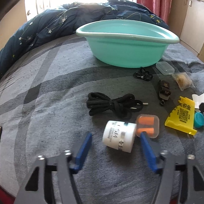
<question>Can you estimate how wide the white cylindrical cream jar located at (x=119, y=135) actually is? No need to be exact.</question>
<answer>4cm</answer>
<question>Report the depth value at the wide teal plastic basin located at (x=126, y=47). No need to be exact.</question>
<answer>15cm</answer>
